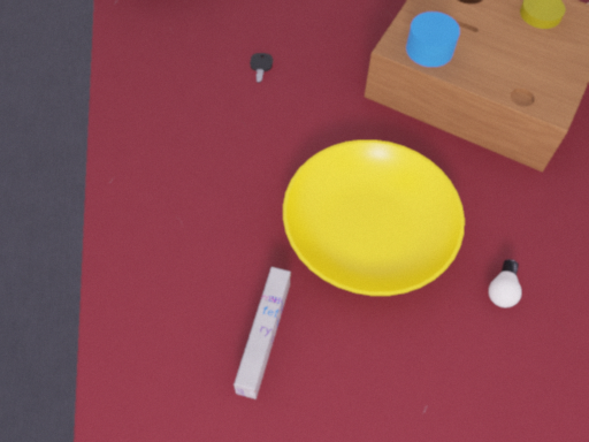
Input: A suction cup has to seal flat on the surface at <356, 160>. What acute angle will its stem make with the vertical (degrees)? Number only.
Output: 41
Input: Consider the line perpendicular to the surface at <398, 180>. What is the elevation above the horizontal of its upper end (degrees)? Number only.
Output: 59
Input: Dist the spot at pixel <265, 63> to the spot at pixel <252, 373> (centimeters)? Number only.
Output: 36.6
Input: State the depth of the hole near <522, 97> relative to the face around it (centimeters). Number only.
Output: 0.5
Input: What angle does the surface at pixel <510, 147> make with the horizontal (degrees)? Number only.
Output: 90
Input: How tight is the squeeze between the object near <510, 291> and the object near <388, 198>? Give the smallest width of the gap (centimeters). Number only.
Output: 4.2
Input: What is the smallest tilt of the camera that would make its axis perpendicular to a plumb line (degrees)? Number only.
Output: 60
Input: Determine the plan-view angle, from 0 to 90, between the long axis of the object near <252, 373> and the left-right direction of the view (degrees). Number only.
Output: 75
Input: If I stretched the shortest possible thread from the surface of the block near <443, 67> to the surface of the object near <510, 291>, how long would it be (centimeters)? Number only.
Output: 12.5
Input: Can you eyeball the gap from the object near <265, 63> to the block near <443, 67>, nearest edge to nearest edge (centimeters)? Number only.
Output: 11.2
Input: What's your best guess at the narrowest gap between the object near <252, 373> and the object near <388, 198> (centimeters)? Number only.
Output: 1.5
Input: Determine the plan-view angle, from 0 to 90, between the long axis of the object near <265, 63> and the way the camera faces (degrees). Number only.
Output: 4
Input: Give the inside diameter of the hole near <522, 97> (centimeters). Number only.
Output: 2.3
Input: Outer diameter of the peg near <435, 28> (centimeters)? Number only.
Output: 4.8
